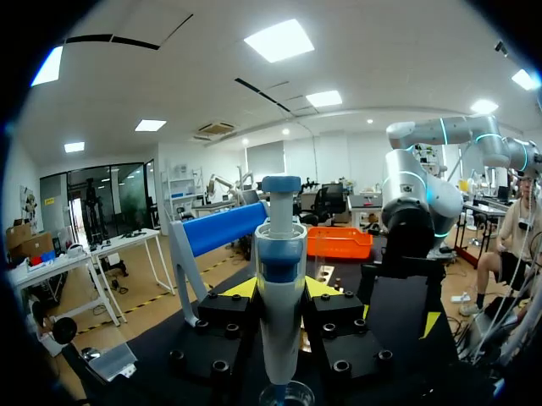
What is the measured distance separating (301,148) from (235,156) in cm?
254.2

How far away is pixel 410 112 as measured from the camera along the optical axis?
2.75m

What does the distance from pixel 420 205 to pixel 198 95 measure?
3.08m

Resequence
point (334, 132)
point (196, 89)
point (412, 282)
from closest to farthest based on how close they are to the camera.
point (412, 282)
point (196, 89)
point (334, 132)

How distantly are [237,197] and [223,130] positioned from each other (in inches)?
89.33

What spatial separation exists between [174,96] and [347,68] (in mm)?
2574

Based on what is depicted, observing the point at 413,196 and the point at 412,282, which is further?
the point at 412,282

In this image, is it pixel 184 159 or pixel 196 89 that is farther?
pixel 184 159

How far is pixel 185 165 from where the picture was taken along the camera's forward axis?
4301 mm

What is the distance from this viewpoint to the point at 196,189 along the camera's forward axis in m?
4.82

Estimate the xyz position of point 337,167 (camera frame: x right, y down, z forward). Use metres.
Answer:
(1.724, -1.305, 5.087)

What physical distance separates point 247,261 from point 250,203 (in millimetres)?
848

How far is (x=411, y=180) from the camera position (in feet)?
0.83

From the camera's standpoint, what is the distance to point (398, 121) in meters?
3.44

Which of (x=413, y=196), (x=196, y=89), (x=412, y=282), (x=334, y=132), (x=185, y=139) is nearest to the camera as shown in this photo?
(x=413, y=196)

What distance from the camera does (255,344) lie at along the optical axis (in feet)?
0.99

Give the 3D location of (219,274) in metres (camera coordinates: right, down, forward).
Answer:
(-0.777, 0.817, 2.136)

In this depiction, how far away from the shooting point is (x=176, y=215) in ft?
13.53

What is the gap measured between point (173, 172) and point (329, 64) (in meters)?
4.49

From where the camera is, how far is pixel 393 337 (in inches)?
9.97

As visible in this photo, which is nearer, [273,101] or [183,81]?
[183,81]

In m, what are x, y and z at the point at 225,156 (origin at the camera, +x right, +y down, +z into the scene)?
(-1.938, -1.956, 6.032)

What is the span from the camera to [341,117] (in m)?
3.64
